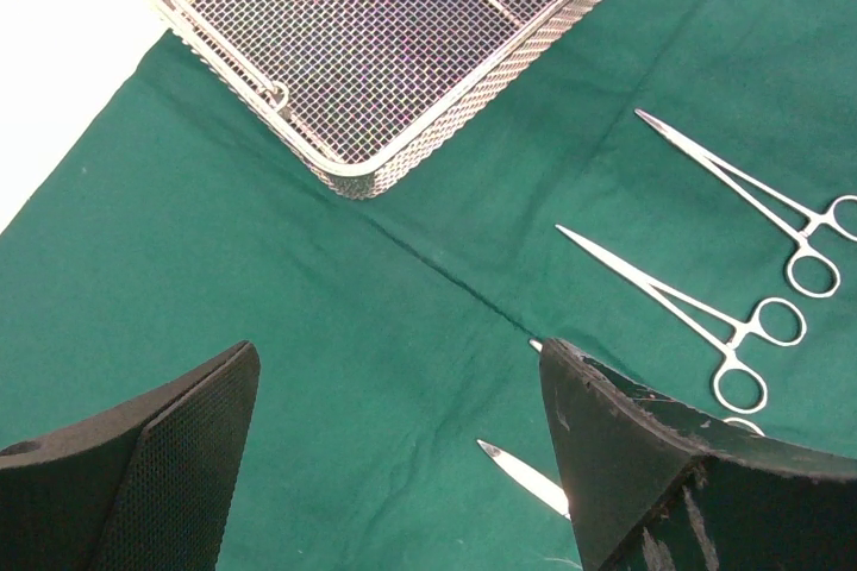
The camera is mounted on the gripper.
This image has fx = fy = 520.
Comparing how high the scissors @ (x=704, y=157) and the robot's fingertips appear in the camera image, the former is higher.
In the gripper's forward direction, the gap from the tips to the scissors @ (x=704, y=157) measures 19.4 centimeters.
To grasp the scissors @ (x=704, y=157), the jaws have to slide right.
